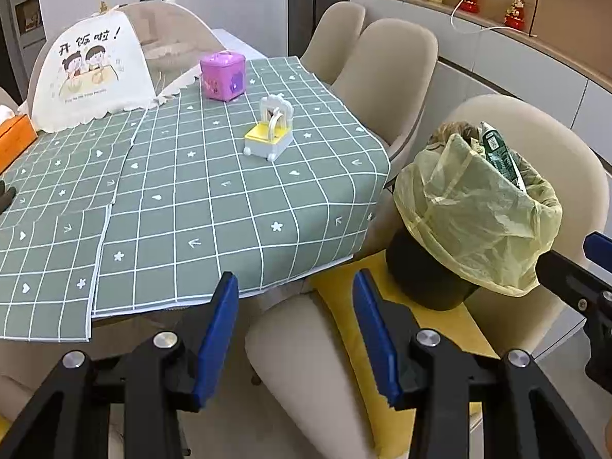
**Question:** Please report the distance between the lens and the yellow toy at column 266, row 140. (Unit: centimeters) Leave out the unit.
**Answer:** 46.5

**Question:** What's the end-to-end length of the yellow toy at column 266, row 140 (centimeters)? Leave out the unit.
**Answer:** 9.6

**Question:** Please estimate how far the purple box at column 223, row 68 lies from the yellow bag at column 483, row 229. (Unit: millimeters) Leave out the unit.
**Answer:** 538

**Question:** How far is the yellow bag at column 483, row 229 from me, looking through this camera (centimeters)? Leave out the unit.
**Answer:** 35.2

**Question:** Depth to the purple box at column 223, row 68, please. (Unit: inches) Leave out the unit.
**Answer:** 22.8

